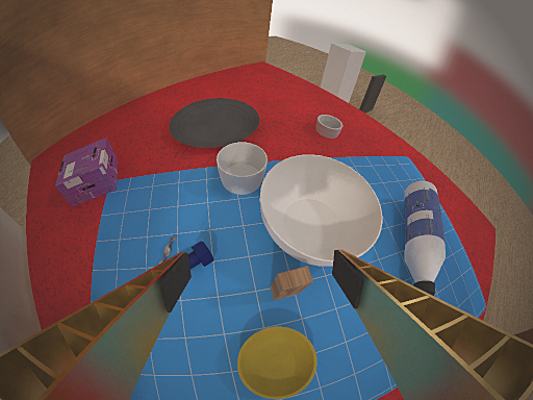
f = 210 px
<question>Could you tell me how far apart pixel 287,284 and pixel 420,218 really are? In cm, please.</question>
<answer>Roughly 20.6cm.</answer>
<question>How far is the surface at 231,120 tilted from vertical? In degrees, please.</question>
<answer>Roughly 90°.</answer>
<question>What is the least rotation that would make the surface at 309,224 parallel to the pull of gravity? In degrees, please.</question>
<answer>Roughly 90°.</answer>
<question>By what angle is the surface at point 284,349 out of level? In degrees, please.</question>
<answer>Roughly 2°.</answer>
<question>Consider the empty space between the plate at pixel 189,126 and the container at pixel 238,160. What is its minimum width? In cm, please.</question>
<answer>Roughly 3.0cm.</answer>
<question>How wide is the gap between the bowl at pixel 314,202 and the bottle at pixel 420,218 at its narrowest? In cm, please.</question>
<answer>Roughly 6.2cm.</answer>
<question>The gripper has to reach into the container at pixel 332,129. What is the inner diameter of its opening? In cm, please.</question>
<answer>Roughly 4.5cm.</answer>
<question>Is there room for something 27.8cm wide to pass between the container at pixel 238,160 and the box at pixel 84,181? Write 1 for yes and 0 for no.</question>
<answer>0</answer>
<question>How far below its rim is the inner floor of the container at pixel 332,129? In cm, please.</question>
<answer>Roughly 2.1cm.</answer>
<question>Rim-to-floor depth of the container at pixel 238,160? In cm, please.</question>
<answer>Roughly 3.8cm.</answer>
